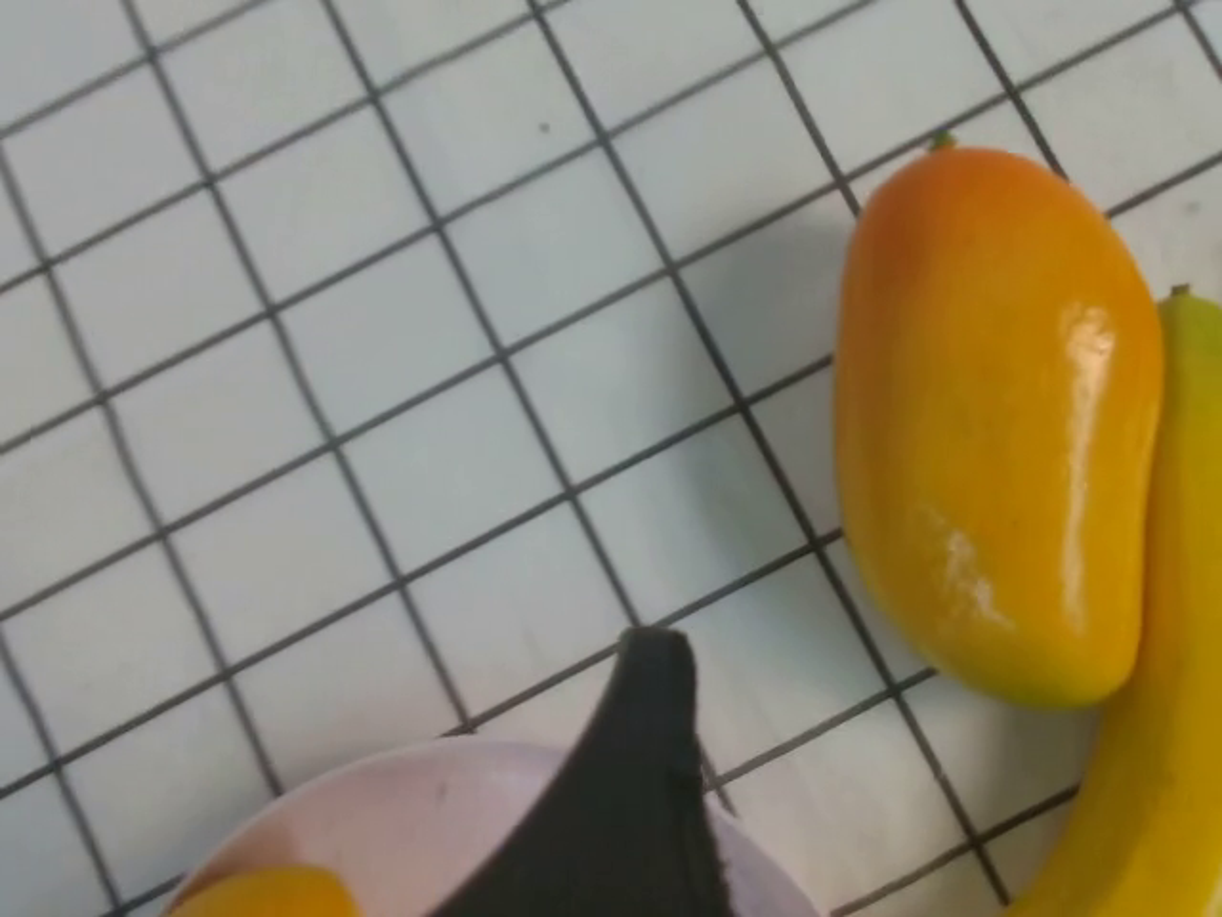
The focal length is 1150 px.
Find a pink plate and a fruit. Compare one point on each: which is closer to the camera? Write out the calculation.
Pink plate: at (405, 822), depth ≈ 28.1 cm
Fruit: at (999, 352), depth ≈ 22.8 cm
Compare the depths: 22.8 < 28.1
Closer: fruit
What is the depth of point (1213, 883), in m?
0.228
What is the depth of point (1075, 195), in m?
0.243
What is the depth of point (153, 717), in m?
0.295
